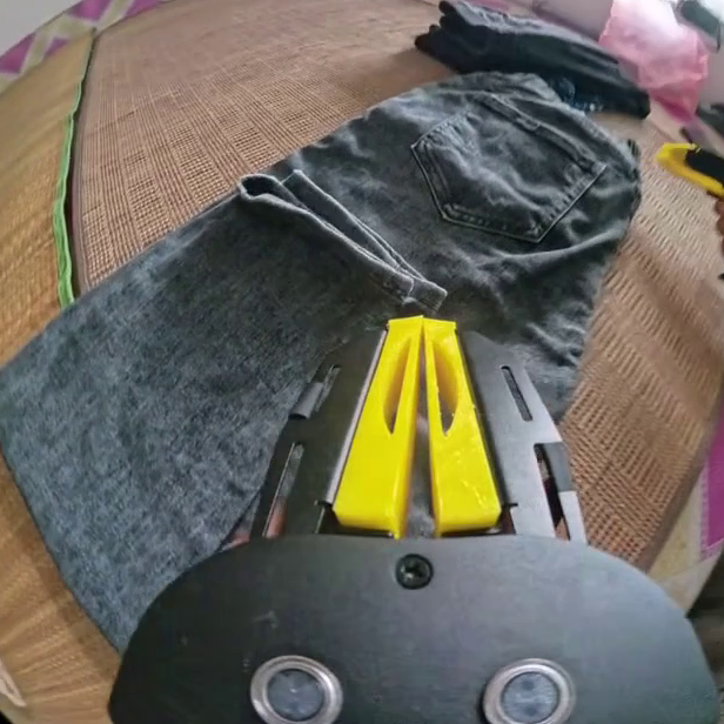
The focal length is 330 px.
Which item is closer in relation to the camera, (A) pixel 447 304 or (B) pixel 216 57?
(A) pixel 447 304

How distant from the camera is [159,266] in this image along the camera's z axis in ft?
1.161

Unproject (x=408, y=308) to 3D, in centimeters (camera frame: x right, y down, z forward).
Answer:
(4.8, -5.5, 33.7)

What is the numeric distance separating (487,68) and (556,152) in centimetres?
32.2

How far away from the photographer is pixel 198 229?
36.5cm

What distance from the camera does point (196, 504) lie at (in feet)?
0.930

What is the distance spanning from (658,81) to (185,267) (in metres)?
1.464

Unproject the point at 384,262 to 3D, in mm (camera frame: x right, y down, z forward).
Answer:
(23, -105, 342)

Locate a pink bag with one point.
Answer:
(659,44)

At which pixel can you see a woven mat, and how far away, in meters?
(208,74), 0.510 meters

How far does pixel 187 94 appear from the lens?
0.485m

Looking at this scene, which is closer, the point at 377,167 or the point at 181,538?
the point at 181,538

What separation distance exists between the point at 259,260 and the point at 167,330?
5.07 inches

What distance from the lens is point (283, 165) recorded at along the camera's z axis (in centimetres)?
40.4

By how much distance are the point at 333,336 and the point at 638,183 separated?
585mm

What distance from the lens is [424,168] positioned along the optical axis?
39.8 centimetres

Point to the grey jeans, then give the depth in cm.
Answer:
(326, 262), 35.8 cm

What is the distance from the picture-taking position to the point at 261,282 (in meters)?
0.352

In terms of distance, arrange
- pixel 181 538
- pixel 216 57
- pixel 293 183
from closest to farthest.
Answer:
1. pixel 181 538
2. pixel 293 183
3. pixel 216 57

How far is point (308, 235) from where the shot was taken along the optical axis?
0.360 metres
